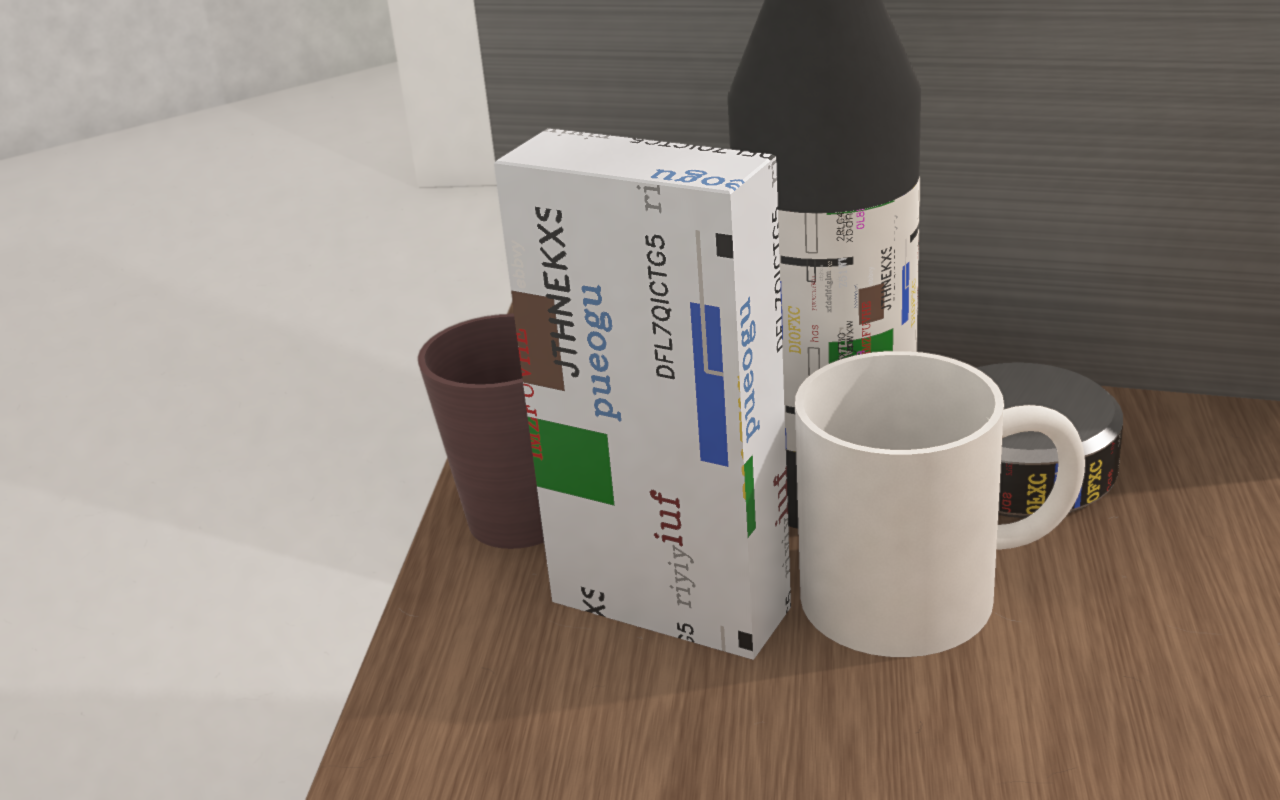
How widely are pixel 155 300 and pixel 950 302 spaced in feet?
7.327

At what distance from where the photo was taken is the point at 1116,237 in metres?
0.692

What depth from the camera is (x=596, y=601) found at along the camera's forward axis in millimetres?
600

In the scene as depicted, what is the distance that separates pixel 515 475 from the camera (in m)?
0.626

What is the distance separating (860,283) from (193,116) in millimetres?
3347

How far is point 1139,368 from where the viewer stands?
721 millimetres

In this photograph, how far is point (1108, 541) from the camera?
2.038 ft

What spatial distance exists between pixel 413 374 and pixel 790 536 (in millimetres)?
1790

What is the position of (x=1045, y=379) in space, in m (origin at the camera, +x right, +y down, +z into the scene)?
(0.185, -0.009, 0.673)

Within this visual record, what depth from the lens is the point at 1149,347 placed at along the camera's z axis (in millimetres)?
714

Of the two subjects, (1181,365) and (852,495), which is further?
(1181,365)

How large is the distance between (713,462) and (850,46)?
0.535ft

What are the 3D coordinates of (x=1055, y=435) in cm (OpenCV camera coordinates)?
(16.0, 1.4, 56.7)

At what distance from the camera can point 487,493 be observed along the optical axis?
2.076 ft

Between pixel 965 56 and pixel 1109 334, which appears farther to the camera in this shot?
pixel 1109 334

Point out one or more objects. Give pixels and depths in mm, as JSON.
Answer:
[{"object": "mug", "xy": [911, 509], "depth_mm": 533}, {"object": "cup", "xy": [485, 427], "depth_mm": 610}]

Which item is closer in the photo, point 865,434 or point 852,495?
point 852,495

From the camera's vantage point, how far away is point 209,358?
248.2 cm
